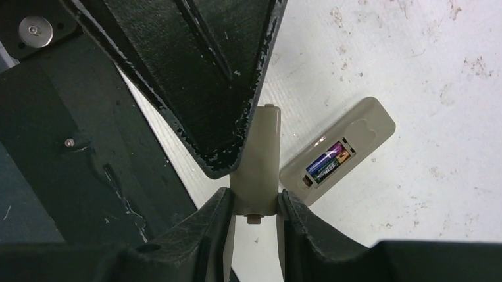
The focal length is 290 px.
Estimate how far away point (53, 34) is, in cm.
27.1
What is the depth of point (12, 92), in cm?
27.4
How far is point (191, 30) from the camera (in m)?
0.08
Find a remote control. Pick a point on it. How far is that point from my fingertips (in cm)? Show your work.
Where the fingertips would meet: at (255, 192), depth ≈ 14.9 cm
Remote control: at (339, 151), depth ≈ 29.1 cm
Forward = object depth - fingertip depth = 29.1 - 14.9 = 14.2 cm
Right of the fingertips ≈ 8.3 cm
Down from the fingertips ≈ -2.4 cm
Straight-line distance = sqrt(forward^2 + right^2 + down^2) = sqrt(14.2^2 + 8.3^2 + (-2.4)^2) = 16.6 cm
